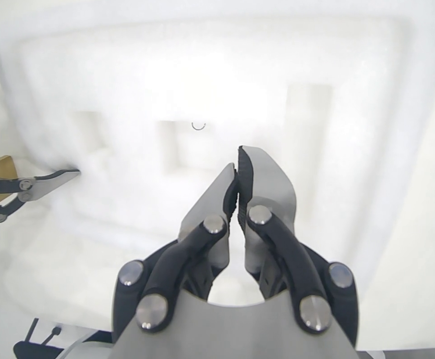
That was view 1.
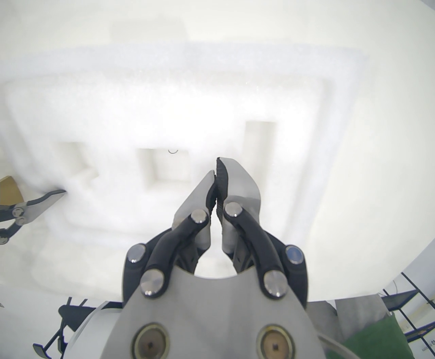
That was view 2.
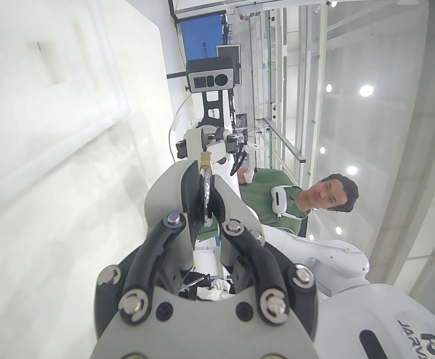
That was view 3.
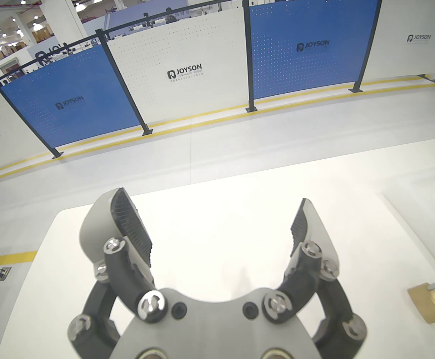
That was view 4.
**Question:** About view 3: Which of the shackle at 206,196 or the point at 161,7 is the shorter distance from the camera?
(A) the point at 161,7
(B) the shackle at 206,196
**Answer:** B

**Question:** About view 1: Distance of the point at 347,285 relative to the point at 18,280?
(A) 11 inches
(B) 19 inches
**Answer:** B

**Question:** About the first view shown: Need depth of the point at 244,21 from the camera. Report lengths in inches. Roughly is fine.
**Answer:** 7 inches

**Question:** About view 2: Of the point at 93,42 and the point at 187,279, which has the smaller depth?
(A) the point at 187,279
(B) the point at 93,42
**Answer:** A

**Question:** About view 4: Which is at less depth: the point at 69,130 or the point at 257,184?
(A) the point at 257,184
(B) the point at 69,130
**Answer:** A

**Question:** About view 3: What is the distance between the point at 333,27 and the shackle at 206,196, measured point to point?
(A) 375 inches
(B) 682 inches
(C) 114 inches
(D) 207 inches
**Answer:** D

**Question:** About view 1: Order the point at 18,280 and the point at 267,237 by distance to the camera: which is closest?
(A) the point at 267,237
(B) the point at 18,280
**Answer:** A

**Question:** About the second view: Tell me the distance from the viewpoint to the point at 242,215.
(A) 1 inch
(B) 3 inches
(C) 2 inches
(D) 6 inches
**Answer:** B

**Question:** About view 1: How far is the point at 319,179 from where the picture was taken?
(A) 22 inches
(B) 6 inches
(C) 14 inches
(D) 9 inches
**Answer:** D

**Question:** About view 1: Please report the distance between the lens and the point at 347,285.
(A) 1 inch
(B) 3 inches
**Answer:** B

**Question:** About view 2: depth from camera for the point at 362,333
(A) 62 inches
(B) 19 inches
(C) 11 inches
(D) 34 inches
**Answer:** B

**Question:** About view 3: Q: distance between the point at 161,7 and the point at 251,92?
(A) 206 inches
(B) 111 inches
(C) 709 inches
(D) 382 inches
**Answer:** B

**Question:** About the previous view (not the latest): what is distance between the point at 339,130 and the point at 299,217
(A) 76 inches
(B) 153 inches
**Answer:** B

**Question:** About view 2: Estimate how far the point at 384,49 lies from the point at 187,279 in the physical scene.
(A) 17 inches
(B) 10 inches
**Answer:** B

